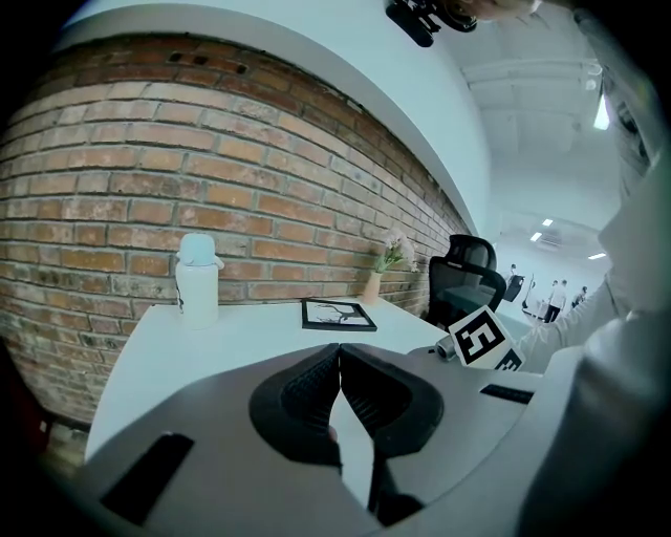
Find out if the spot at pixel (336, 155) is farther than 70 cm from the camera no
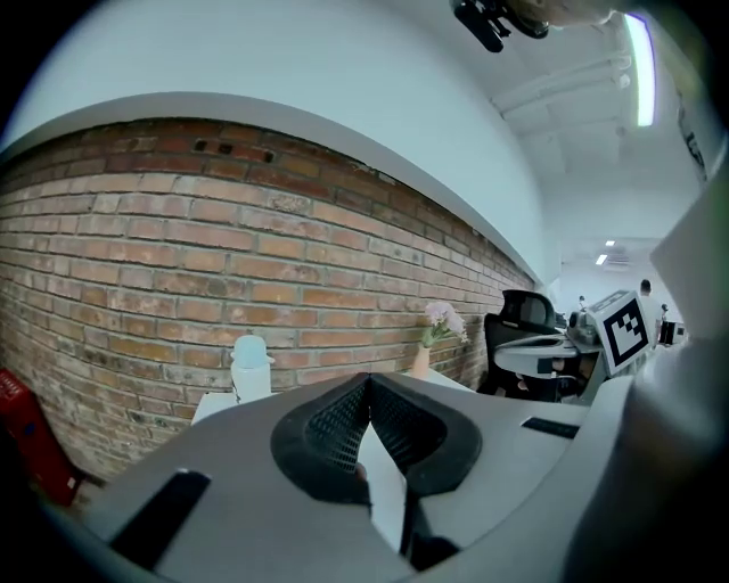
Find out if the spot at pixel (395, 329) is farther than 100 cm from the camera no
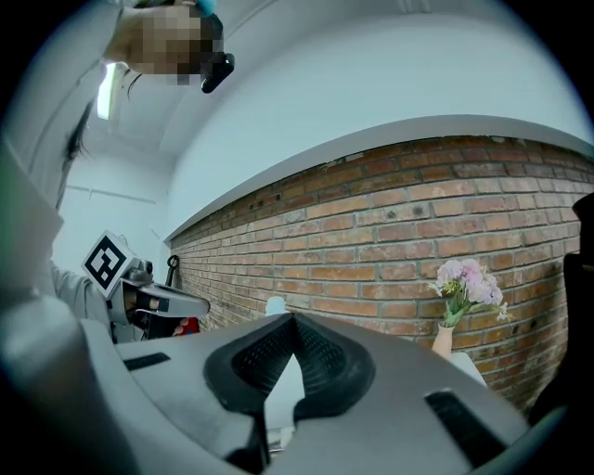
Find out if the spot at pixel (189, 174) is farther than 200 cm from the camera no
